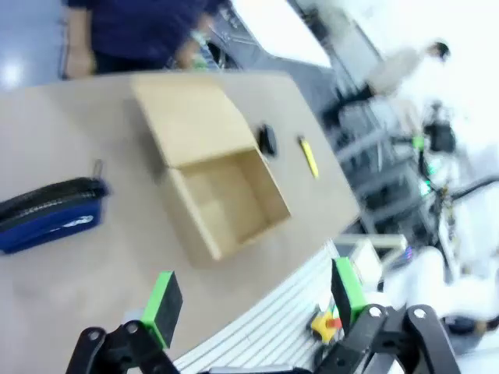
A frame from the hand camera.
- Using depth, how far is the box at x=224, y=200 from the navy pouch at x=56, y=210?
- Approximately 37.8 cm.
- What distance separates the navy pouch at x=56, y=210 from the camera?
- Close to 33.3 cm.
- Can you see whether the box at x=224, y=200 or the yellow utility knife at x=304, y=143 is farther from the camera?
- The yellow utility knife, it's more distant.
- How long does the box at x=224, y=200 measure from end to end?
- That's around 41.9 cm.
